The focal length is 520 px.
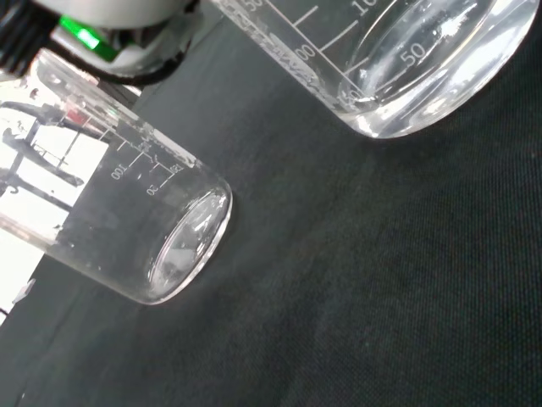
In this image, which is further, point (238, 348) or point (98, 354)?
point (98, 354)

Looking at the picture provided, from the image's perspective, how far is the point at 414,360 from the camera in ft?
0.313

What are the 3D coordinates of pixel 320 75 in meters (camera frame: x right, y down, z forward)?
(0.012, -0.032, 0.130)

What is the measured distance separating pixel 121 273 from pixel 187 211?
34 mm

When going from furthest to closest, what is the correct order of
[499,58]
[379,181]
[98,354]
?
[98,354]
[379,181]
[499,58]

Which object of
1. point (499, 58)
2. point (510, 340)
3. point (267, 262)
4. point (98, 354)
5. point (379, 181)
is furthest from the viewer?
point (98, 354)

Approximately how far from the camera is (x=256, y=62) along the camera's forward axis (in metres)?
0.310

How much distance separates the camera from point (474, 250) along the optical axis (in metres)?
0.100

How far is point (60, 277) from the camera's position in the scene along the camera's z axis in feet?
1.258

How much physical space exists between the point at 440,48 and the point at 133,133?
11.7cm

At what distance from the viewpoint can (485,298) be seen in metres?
0.091

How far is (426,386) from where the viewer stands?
0.090 metres

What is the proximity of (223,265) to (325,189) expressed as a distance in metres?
0.049

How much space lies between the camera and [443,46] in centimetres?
11.6

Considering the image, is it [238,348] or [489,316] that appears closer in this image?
[489,316]

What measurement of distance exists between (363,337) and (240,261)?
0.071 meters

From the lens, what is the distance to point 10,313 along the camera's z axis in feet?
1.492

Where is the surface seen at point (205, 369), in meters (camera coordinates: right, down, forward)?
(-0.020, 0.048, 0.151)

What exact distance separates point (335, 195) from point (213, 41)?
355 millimetres

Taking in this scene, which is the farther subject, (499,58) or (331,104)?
(331,104)

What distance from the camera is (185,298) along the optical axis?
0.626ft

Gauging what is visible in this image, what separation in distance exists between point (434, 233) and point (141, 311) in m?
0.144

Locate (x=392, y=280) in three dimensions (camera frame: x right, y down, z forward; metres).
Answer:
(0.026, 0.016, 0.112)
